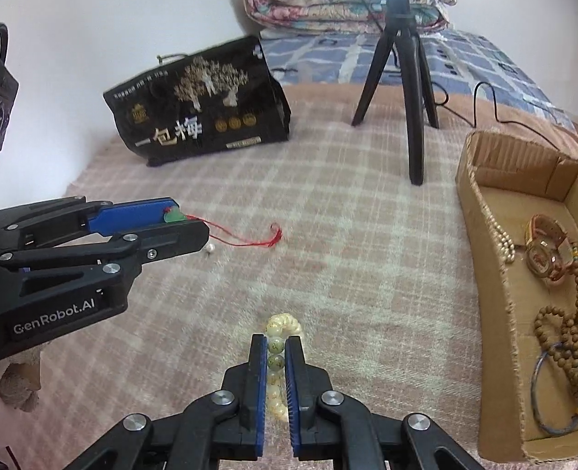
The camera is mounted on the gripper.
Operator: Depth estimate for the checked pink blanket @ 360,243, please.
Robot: Relative to the camera, the checked pink blanket @ 360,243 sits at a depth of 23.1 cm.
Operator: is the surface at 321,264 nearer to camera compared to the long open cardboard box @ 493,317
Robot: no
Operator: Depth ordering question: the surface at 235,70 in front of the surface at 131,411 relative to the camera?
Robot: no
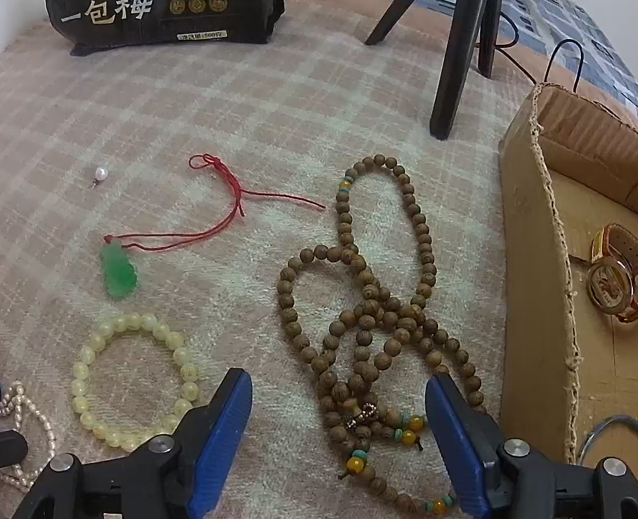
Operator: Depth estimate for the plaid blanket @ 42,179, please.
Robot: Relative to the camera, the plaid blanket @ 42,179 sits at a depth of 18.0 cm.
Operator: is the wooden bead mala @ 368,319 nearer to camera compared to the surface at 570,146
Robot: yes
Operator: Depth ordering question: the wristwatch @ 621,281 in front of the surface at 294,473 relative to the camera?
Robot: no
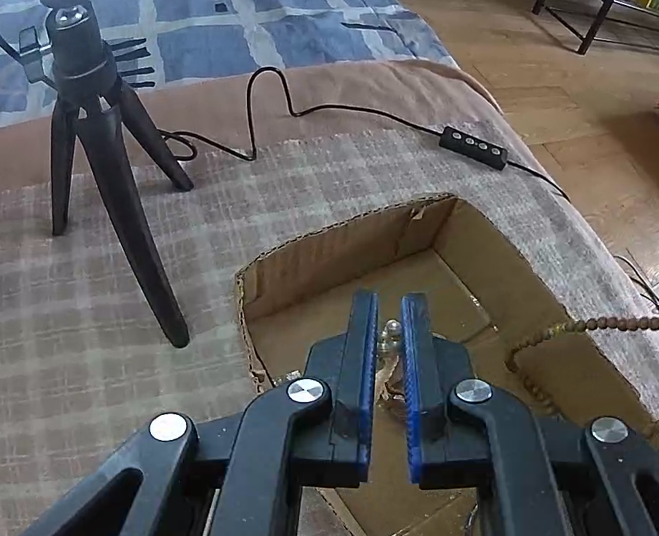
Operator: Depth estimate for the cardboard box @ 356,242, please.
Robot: Relative to the camera, the cardboard box @ 356,242 sits at a depth of 27.6 cm.
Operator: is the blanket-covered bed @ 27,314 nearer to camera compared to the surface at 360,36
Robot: yes
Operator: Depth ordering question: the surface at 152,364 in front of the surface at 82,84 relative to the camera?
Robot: no
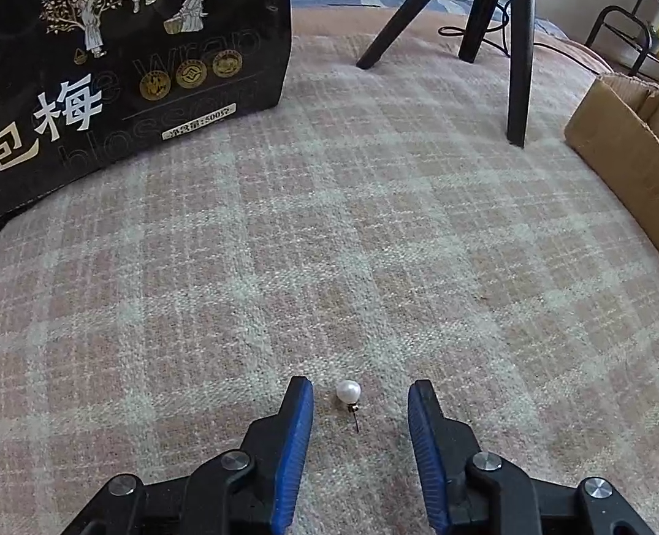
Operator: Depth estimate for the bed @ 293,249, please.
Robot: Relative to the camera, the bed @ 293,249 sits at a depth of 16.0 cm.
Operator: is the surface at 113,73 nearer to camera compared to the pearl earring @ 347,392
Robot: no
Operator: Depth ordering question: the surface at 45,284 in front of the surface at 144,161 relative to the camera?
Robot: yes
